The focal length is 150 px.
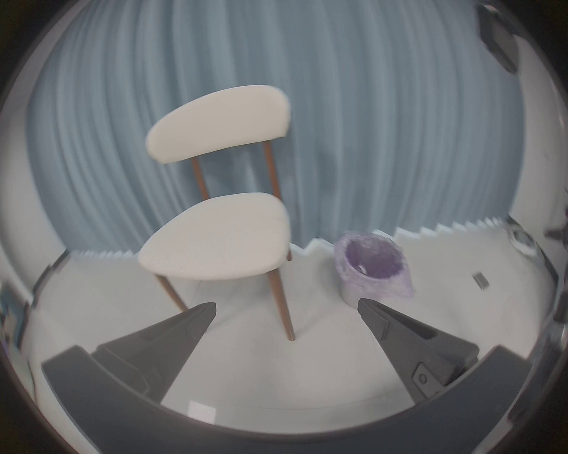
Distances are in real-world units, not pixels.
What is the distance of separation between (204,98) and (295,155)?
39.3 centimetres

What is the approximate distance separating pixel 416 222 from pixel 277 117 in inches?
39.31

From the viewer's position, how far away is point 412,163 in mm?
580

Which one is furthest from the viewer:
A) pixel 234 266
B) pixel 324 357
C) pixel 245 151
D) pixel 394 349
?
pixel 245 151

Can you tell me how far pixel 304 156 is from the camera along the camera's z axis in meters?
0.62

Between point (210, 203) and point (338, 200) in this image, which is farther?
point (338, 200)

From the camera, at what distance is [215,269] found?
0.26 m

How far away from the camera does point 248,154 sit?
56.4 centimetres

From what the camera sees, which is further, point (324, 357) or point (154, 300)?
point (154, 300)

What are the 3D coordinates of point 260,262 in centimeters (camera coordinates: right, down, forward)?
(-4.1, 6.1, 26.3)

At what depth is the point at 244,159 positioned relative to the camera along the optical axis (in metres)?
0.58

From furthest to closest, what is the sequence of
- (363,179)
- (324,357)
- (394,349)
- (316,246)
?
(316,246)
(363,179)
(324,357)
(394,349)

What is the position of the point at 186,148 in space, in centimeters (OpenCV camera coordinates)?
(-31.9, -26.0, 41.8)

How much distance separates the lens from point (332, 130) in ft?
1.76

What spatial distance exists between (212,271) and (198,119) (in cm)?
45.1

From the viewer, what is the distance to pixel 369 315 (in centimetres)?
7.8

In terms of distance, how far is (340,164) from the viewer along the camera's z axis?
60.4cm

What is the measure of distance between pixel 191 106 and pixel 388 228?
1.14 meters

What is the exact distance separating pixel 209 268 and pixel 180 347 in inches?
8.62

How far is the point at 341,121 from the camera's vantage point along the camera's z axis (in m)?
0.50

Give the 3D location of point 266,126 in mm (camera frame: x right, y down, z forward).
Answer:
(-48, -284, 381)

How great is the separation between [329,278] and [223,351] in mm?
573

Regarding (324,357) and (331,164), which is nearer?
(324,357)
